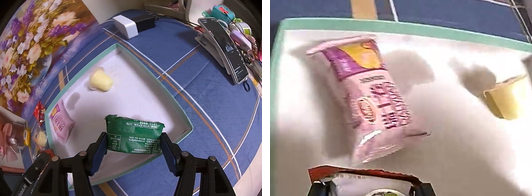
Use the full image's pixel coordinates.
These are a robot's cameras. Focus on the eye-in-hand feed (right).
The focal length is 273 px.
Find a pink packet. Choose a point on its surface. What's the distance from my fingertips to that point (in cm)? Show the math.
Where the fingertips would meet: at (368, 191), depth ≈ 13.1 cm
Pink packet: at (370, 100), depth ≈ 19.0 cm
Ahead = object depth − fingertip depth = 19.0 − 13.1 = 5.9 cm
Right of the fingertips ≈ 0.1 cm
Down from the fingertips ≈ -4.9 cm
Total distance = √(ahead² + right² + down²) = √(5.9² + 0.1² + (-4.9)²) = 7.7 cm
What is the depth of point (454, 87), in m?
0.25
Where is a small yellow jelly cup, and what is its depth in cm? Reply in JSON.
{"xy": [505, 95], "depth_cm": 23.1}
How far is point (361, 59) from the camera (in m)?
0.20
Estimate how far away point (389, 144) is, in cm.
19.1
